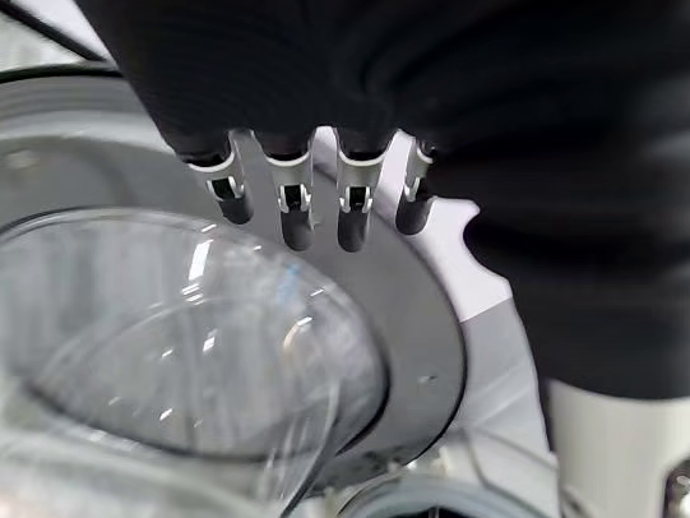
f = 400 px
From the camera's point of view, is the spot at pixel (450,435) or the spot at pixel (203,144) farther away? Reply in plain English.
Probably the spot at pixel (450,435).
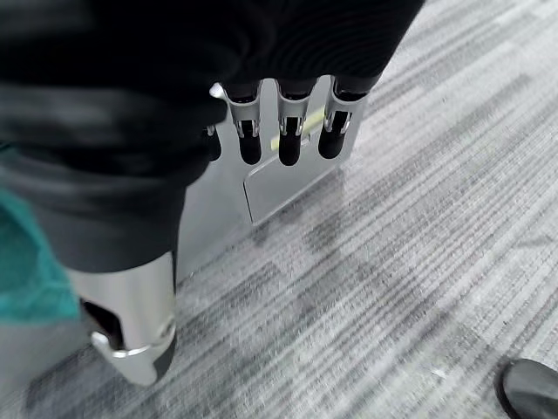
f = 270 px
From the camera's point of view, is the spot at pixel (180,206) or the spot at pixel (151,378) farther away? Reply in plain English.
Probably the spot at pixel (151,378).
